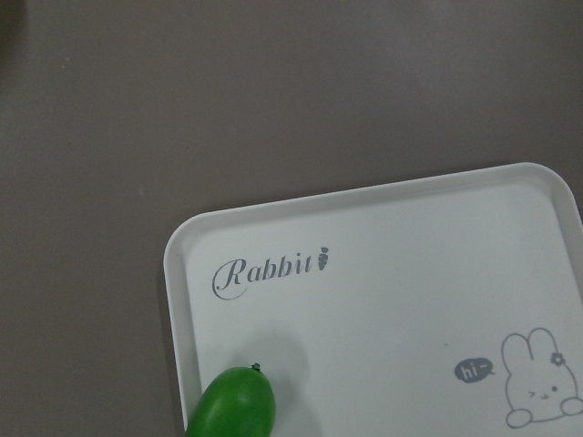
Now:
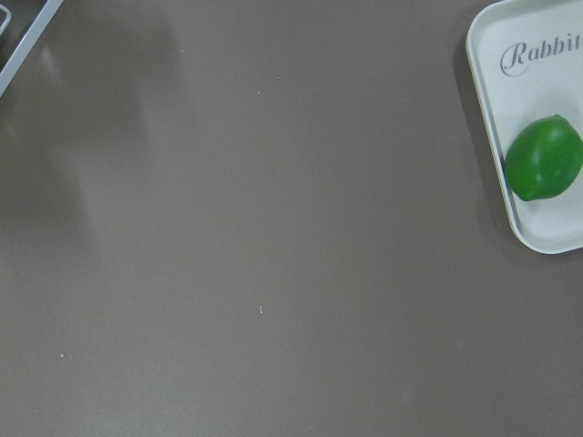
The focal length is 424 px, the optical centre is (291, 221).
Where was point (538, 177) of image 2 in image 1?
out of view
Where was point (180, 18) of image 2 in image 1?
out of view
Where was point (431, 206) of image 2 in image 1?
out of view
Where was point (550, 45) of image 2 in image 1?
[275, 265]
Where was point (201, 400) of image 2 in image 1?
out of view
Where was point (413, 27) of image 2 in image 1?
[113, 228]
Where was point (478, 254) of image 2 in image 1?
out of view
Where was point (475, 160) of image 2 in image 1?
[168, 405]
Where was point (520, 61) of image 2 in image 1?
[237, 281]
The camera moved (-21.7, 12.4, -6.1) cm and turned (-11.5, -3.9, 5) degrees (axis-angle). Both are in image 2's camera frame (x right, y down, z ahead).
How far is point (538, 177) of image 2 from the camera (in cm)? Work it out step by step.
In image 1: out of view, so can't triangulate
Estimated depth ≈ 33.1 cm
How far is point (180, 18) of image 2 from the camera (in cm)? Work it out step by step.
In image 1: out of view, so can't triangulate
Estimated depth ≈ 37.7 cm
